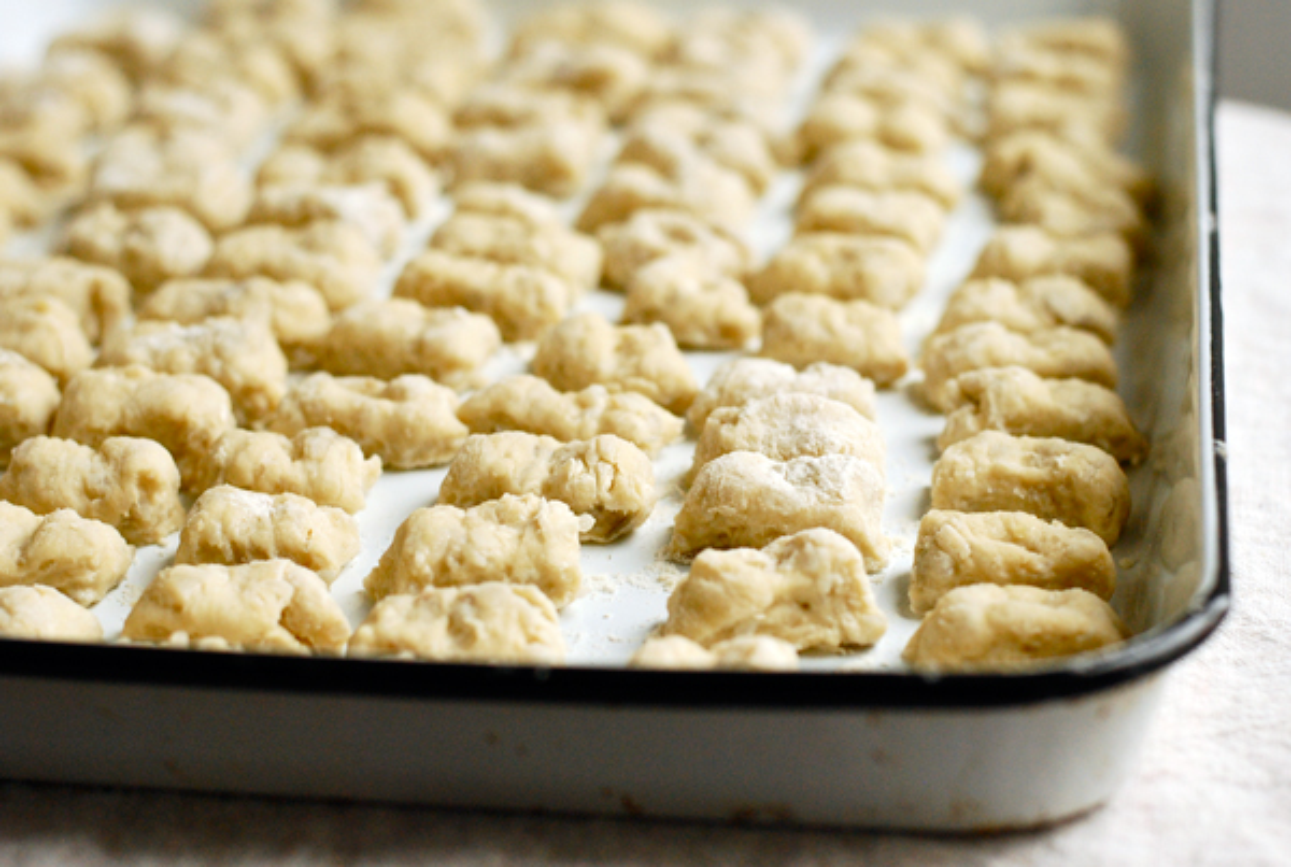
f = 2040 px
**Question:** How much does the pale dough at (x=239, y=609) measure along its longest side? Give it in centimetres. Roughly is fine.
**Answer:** about 3 centimeters

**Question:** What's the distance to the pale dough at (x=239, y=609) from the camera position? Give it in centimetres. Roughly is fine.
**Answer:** about 29 centimeters

